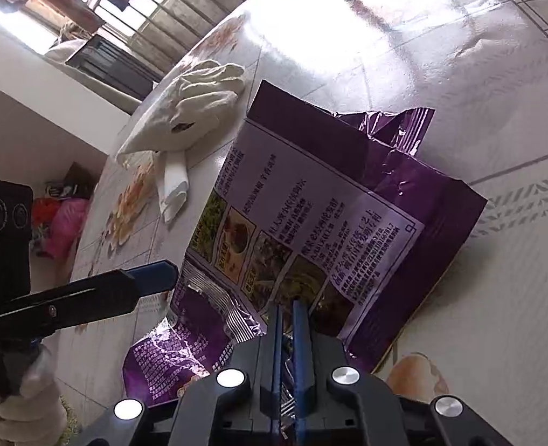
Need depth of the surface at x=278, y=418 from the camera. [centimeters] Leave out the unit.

6

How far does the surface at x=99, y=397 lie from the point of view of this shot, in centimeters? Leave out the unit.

22

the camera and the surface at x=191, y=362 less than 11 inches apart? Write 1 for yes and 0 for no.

1

